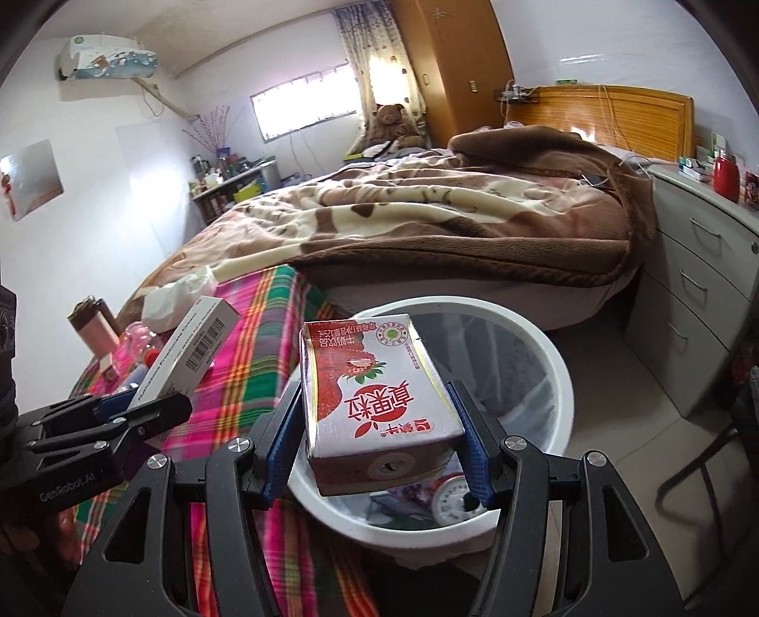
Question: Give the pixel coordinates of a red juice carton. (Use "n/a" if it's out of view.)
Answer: (380, 399)

